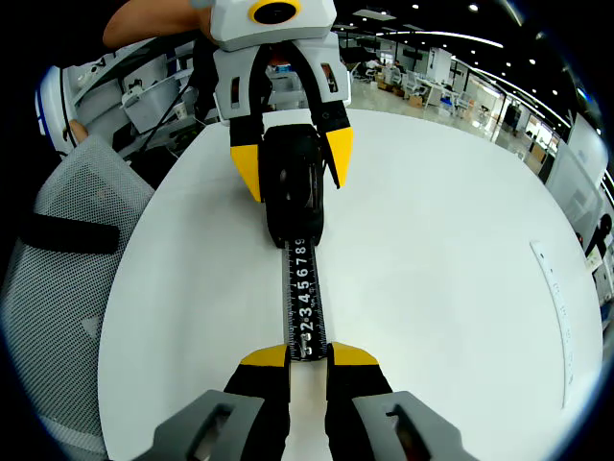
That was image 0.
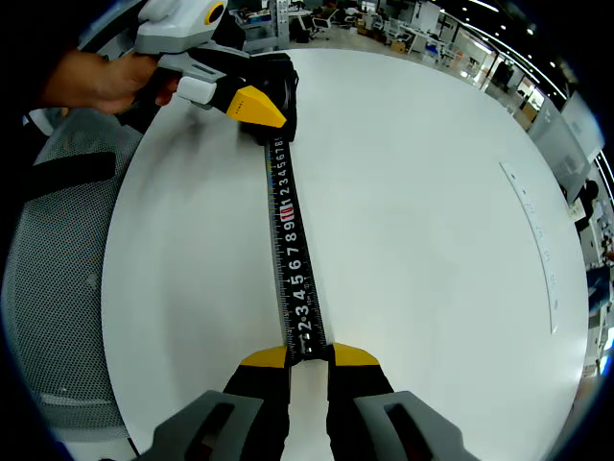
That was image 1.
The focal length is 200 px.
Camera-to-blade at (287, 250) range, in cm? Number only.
12.9
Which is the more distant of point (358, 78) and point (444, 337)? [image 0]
point (358, 78)
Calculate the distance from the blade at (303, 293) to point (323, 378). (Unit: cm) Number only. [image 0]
6.1
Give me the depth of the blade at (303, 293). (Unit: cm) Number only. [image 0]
13.8
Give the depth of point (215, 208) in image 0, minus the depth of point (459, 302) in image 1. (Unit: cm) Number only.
7.8
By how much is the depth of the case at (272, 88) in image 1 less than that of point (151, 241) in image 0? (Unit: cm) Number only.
4.4
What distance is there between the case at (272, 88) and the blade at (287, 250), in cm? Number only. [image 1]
14.7
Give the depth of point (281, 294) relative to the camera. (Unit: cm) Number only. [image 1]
11.9
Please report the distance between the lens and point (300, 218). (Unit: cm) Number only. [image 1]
13.6
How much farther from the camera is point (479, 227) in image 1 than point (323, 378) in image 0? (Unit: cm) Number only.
4.3
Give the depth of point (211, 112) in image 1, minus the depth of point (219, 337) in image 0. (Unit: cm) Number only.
8.1
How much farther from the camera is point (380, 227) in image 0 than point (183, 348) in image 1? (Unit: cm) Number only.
6.3
